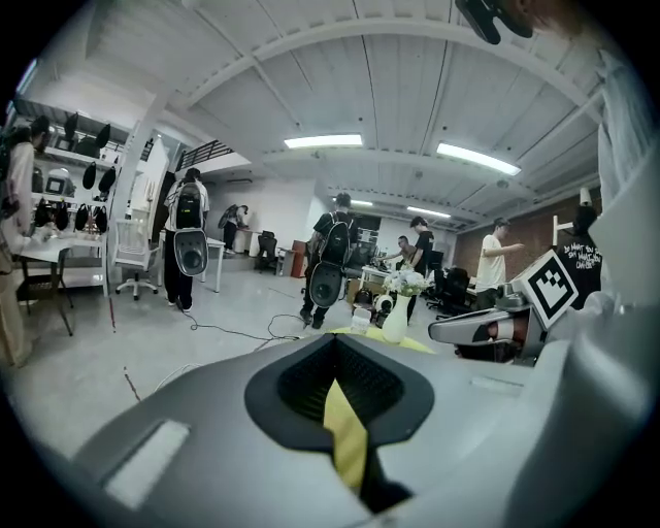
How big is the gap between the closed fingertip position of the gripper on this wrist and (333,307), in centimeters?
254.3

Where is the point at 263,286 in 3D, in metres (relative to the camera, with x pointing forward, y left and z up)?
(2.810, 1.327, -0.491)

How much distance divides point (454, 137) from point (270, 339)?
337.6 centimetres

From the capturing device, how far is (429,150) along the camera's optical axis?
1.95 metres

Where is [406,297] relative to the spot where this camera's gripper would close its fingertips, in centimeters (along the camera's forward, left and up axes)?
(45.2, -27.8, -9.0)

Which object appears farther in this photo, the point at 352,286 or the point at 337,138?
the point at 352,286

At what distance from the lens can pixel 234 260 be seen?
10.664 feet

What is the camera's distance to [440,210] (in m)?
3.81

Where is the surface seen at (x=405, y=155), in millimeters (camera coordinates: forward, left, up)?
(2215, -1236, 1794)

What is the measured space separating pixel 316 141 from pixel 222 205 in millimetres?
4615

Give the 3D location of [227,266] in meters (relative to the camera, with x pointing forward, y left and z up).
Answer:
(3.079, 2.346, -0.135)

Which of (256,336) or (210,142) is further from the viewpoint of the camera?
(210,142)

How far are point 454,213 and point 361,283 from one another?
354.7 centimetres

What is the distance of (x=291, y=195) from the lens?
13.625 feet

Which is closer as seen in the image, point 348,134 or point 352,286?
point 348,134

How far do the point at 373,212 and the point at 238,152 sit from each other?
4.03m

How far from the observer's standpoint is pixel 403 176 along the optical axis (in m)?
3.02

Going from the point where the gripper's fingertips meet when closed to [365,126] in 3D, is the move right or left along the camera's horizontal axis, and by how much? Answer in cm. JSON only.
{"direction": "right", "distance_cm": 46.3}

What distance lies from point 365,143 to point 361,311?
2.74m

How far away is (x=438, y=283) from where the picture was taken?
11.183ft

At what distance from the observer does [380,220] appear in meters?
4.90

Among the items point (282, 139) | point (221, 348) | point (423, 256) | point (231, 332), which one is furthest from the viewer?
point (282, 139)

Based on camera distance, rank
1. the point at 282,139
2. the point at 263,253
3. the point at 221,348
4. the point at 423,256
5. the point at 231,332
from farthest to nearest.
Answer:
the point at 263,253 > the point at 282,139 > the point at 423,256 > the point at 231,332 > the point at 221,348

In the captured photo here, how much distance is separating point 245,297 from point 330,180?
141.18 inches

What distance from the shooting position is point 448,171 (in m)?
2.09

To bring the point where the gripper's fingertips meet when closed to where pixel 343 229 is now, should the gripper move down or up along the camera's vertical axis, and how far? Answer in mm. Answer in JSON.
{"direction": "up", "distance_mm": 373}

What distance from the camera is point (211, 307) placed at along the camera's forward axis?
1.55 meters
